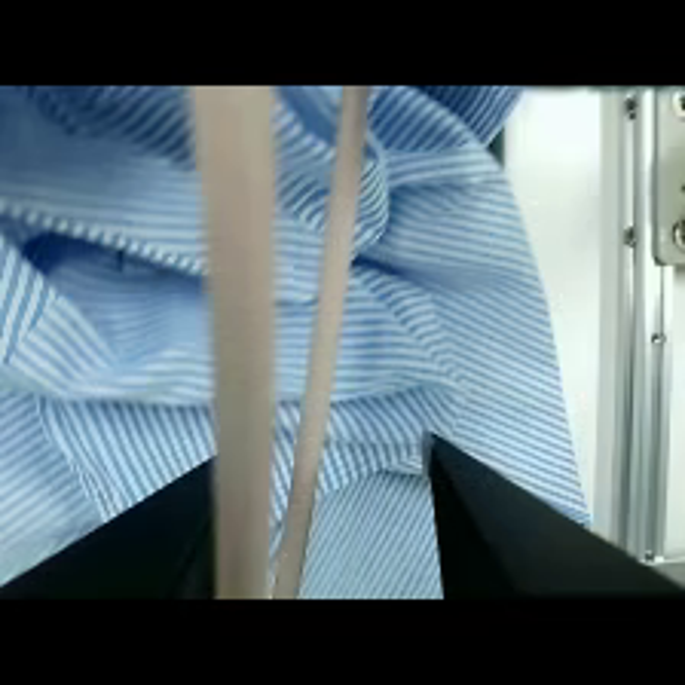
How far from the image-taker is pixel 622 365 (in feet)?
1.249

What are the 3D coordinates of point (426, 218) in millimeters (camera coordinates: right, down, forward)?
(42, -53, 284)

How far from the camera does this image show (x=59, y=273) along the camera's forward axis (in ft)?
0.814

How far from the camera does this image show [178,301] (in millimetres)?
262

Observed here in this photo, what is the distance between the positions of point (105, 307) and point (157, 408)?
0.041 m

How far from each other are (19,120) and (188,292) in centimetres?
7.8

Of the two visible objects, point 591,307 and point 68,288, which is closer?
point 68,288

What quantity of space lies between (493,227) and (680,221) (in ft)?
0.451

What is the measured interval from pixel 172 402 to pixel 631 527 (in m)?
0.258

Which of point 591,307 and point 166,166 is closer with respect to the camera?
point 166,166

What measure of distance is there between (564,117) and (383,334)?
0.176m

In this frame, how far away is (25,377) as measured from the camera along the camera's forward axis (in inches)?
9.27

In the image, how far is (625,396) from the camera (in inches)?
15.02

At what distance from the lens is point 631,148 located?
1.247 ft

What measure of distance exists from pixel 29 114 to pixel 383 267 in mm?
138

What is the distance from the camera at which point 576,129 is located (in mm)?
369

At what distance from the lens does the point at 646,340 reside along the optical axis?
1.255 feet

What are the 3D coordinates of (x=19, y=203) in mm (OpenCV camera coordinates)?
(-97, -49, 238)

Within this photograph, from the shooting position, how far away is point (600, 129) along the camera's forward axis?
0.374 metres

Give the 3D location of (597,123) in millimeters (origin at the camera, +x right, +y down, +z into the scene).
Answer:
(142, -118, 373)
